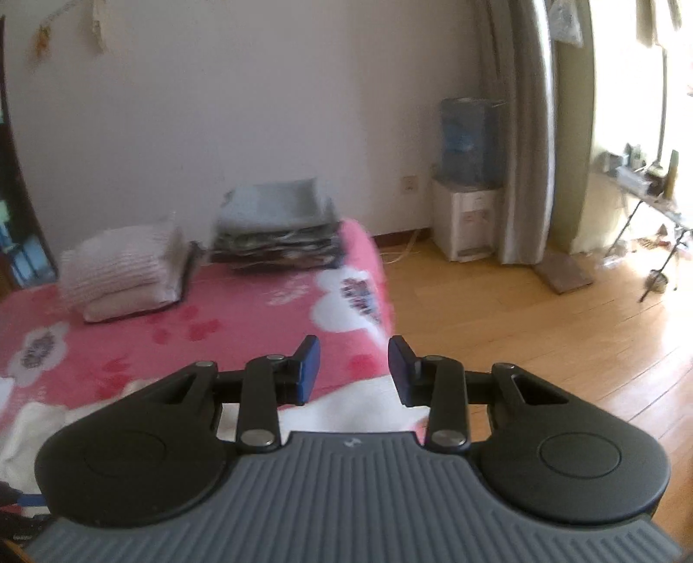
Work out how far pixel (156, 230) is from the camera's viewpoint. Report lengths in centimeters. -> Approximately 62.4 centimeters.
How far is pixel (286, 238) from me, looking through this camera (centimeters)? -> Somewhere near 58.5 centimeters.
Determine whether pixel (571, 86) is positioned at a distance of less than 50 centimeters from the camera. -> nope
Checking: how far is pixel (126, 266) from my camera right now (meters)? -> I'd estimate 0.532 meters.
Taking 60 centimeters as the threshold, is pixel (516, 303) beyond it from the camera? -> yep
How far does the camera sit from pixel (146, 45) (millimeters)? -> It's 996 millimeters away.
